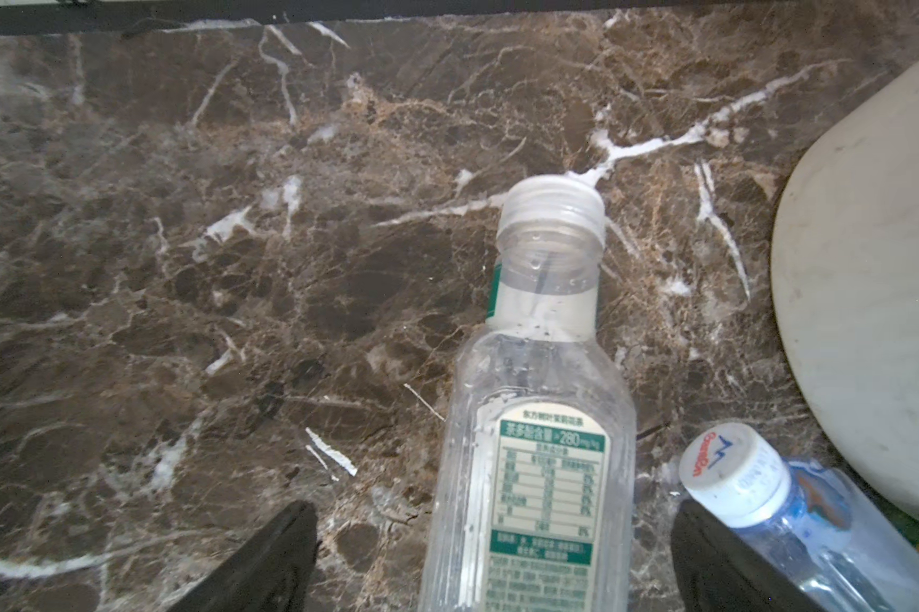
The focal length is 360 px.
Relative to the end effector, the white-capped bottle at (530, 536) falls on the right.
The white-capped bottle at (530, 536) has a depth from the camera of 9 cm.
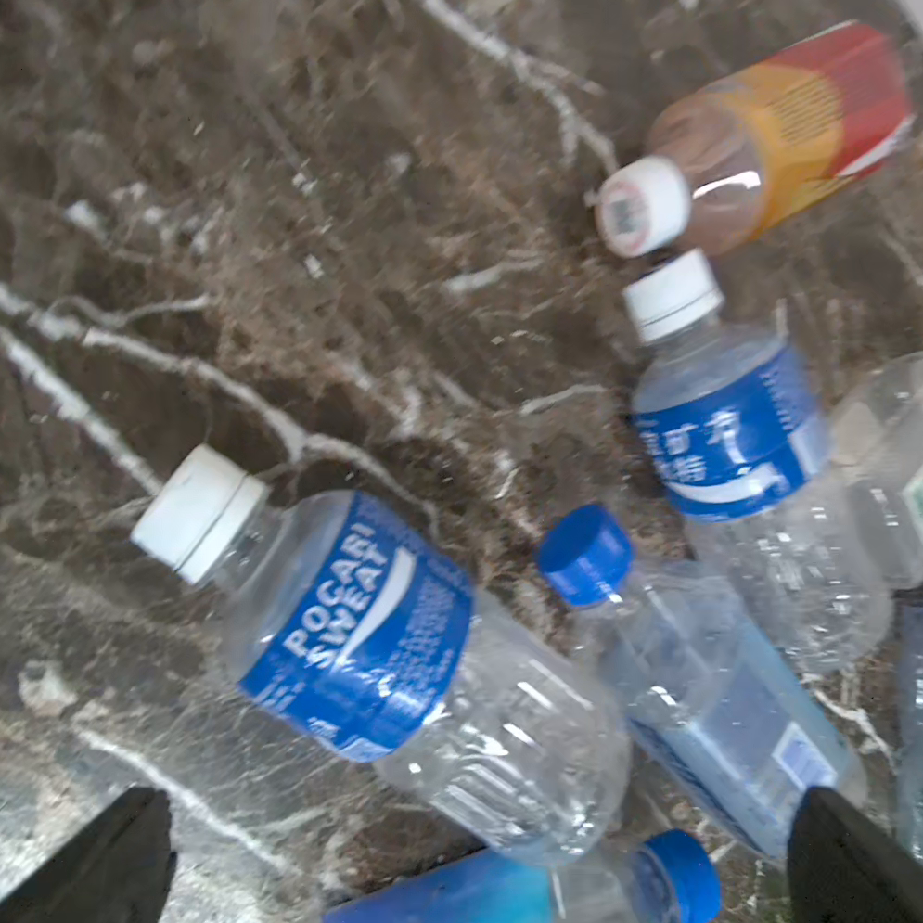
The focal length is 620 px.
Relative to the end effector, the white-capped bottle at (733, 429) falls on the right.
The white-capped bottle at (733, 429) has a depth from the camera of 22 cm.
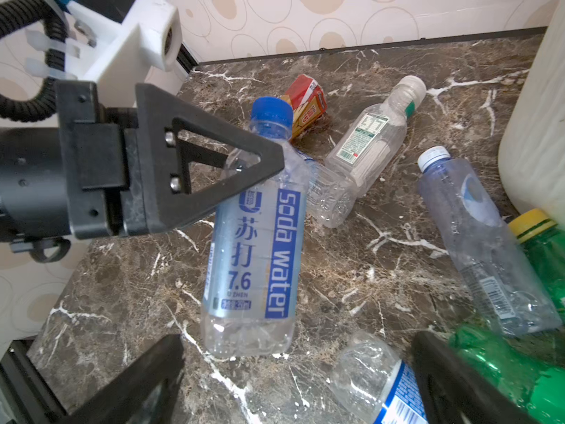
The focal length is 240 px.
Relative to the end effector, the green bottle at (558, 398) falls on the right.
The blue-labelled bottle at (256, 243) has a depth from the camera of 15 cm.
